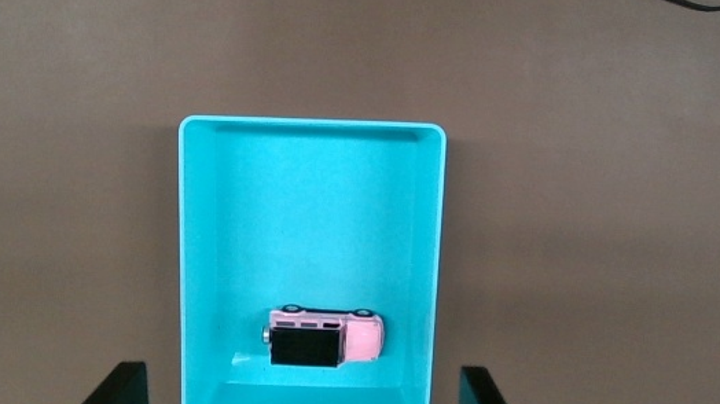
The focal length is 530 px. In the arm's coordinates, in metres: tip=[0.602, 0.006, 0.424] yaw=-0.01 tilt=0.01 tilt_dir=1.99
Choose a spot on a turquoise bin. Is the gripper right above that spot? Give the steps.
Turquoise bin: at (307, 212)
Going straight down, the gripper lands at: (330, 195)
Offset right in the picture ≈ -0.027 m
Offset up in the picture ≈ -0.018 m
Picture right, in the arm's axes = (cos(yaw), sin(yaw)) = (cos(-0.01), sin(-0.01)) = (1.000, -0.010)
Picture up, in the arm's axes = (-sin(yaw), cos(yaw)) = (0.010, 1.000)
Move = offset right * picture right + offset up * picture up = -0.027 * (1.000, -0.010) + (-0.018) * (0.010, 1.000) = (-0.027, -0.018) m
Target = tip + move = (0.602, 0.006) + (-0.027, -0.018) = (0.575, -0.012) m
Distance to move = sqrt((-0.027)^2 + (-0.018)^2) = 0.032 m
Lined up (within 0.02 m)? 0.032 >= 0.02, so no
